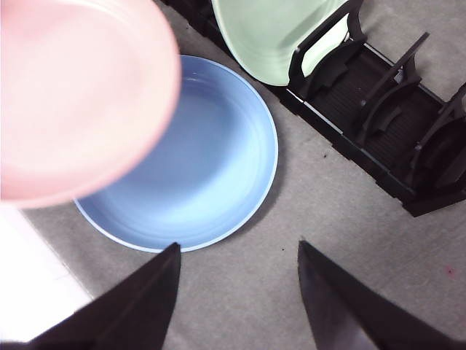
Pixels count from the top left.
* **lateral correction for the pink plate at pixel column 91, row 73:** left
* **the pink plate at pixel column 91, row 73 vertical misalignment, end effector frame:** up: 2.0 inches
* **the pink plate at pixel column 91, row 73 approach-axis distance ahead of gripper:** 7.2 inches
